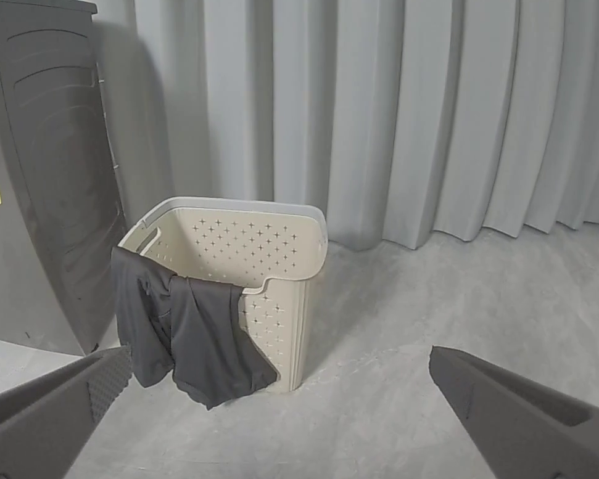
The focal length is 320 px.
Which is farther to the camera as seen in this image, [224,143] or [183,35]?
[224,143]

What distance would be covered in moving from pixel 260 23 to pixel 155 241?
2.111ft

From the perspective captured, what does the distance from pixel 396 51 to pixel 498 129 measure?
44.8 centimetres

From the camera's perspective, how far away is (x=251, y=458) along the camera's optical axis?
565mm

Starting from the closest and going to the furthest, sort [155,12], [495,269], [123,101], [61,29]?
[61,29], [155,12], [123,101], [495,269]

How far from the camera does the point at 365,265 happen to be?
110.7 centimetres

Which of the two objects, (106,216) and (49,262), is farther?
(106,216)

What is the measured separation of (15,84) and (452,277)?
1273 mm

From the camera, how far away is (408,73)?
0.886 meters

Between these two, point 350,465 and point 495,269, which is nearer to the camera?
point 350,465

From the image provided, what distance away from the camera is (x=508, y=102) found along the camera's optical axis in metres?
0.912

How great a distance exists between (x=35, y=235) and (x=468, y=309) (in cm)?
112.0

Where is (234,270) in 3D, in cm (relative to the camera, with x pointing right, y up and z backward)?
(-16.3, -8.0, -81.1)

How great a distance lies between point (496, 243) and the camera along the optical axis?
1216 millimetres

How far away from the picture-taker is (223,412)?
25.49 inches

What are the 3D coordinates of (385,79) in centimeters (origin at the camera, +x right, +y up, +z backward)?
(26.1, 46.3, -85.8)

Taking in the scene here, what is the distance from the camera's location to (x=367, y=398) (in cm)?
68.7

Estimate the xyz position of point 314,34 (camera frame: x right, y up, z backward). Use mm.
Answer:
(49, 557, -767)

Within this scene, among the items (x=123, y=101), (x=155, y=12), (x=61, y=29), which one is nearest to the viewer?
(x=61, y=29)

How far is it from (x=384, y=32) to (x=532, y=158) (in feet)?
2.386

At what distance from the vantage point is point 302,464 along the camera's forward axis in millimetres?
561

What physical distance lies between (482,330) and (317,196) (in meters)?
0.647

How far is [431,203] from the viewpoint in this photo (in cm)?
110.3
